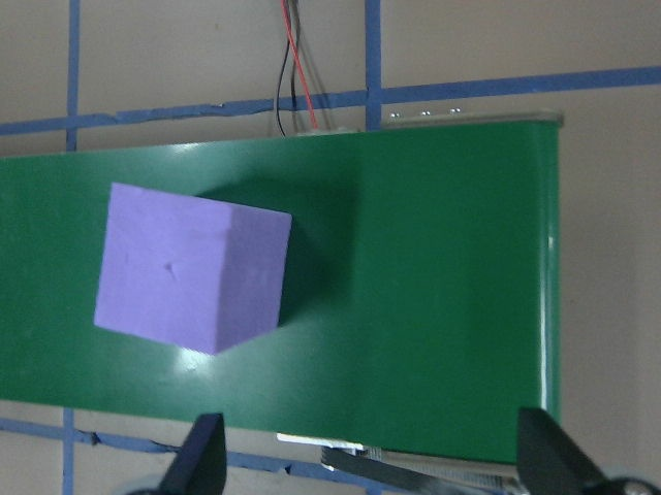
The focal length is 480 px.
The range from the camera to the spot at pixel (164, 263) is 7.8 inches.
Measured from the camera, the spot at pixel (537, 128) is 8.3 inches away.
By my estimate, the spot at pixel (422, 21) is 11.6 inches from the camera.
The camera is separated from the spot at pixel (501, 306) by 8.4 inches.
